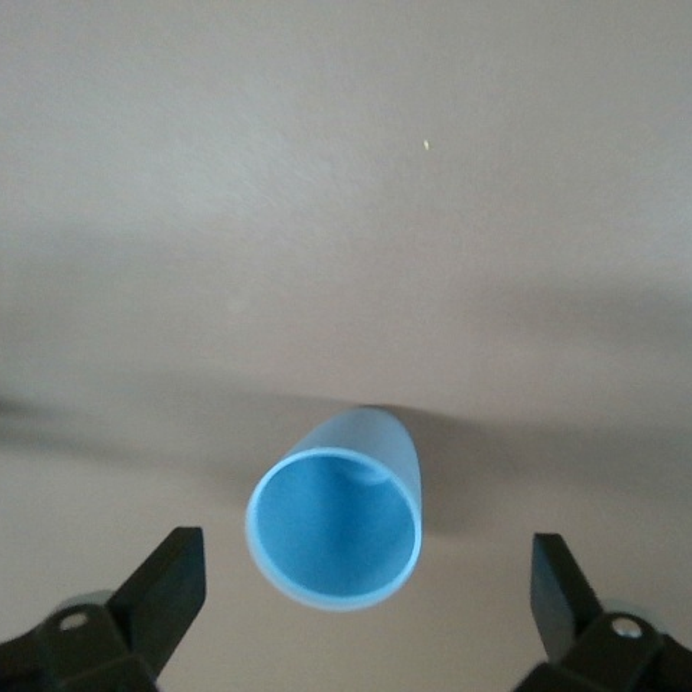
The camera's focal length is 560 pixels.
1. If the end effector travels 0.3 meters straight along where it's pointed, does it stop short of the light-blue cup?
No.
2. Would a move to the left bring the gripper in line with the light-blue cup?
Yes.
